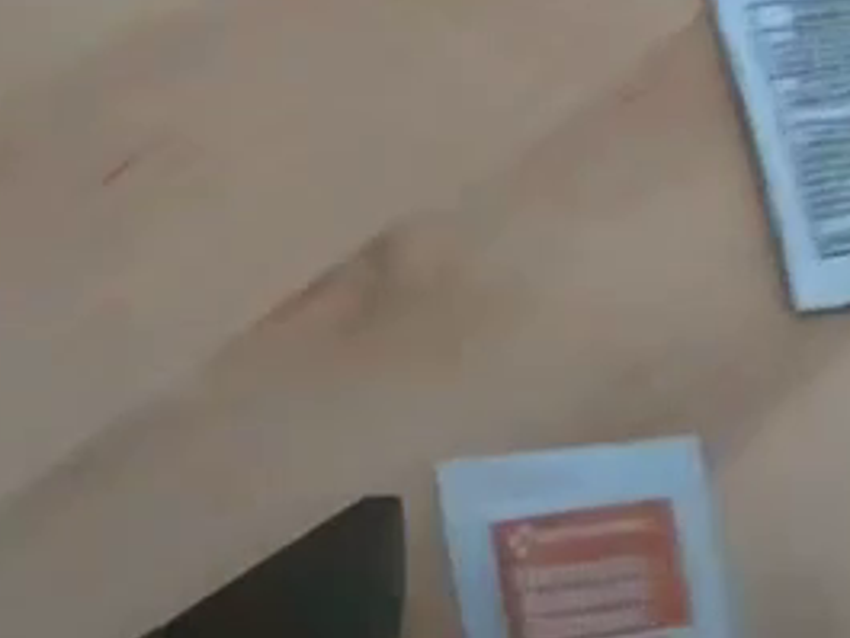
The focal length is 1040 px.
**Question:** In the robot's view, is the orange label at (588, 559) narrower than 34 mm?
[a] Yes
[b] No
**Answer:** a

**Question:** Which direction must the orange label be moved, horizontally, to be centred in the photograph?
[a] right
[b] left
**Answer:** b

